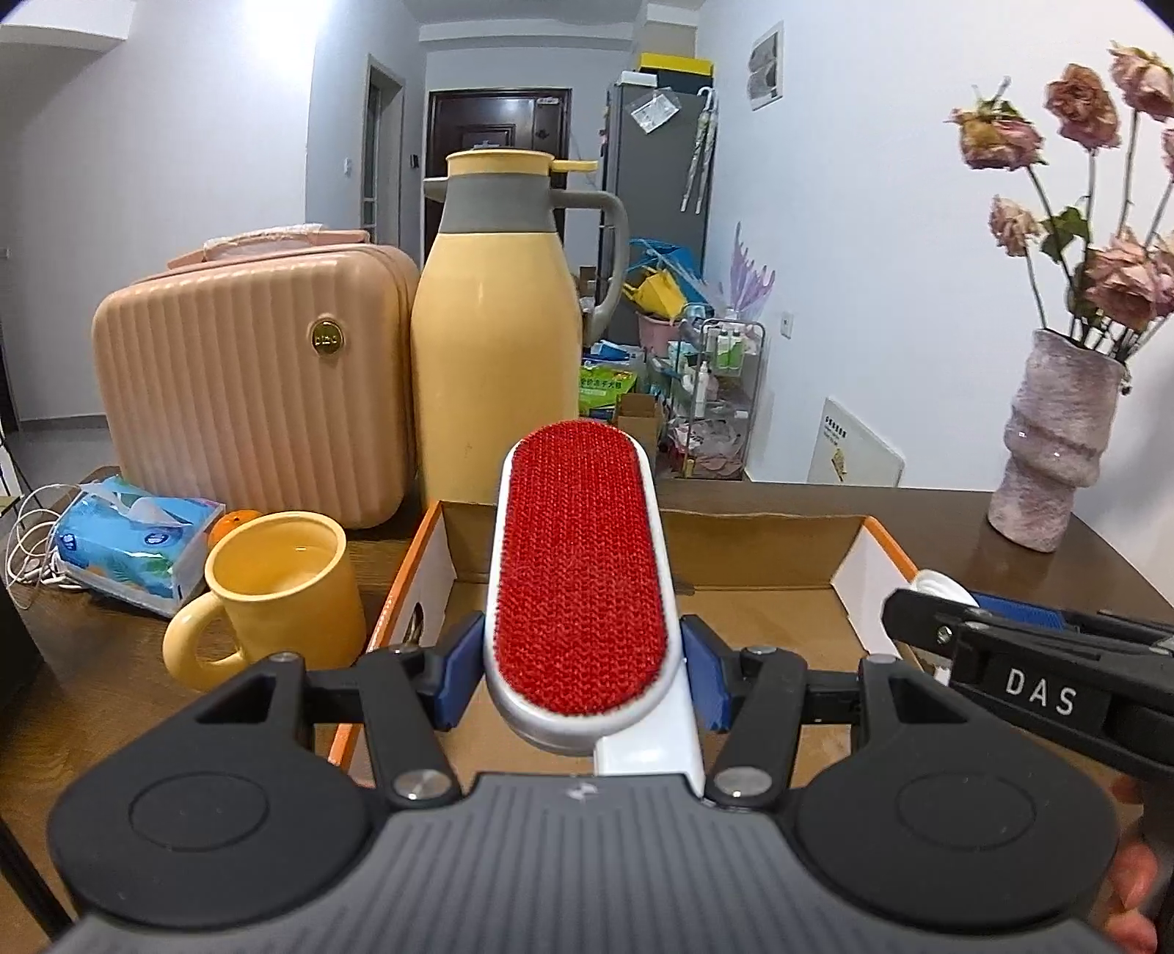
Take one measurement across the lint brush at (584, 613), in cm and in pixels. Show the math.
Real size: about 5.0 cm
Edges: (486, 629), (674, 599)
Size in the image = sqrt((674 - 486)^2 + (629 - 599)^2) = 190 px
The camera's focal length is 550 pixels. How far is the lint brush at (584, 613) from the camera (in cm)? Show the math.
Distance = focal length * real size / size in the image = 550 * 5.0 / 190 = 14.5 cm
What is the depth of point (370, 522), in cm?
43.4
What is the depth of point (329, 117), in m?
2.100
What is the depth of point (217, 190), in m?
1.959
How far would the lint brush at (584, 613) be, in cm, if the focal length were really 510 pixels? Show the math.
Distance = focal length * real size / size in the image = 510 * 5.0 / 190 = 13.4 cm
